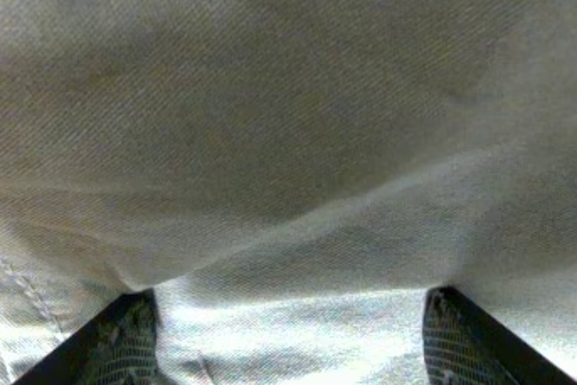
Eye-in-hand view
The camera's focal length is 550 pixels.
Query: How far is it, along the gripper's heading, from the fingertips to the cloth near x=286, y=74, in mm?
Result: 7 mm.
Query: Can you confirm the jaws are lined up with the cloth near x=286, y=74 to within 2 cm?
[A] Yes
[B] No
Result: B
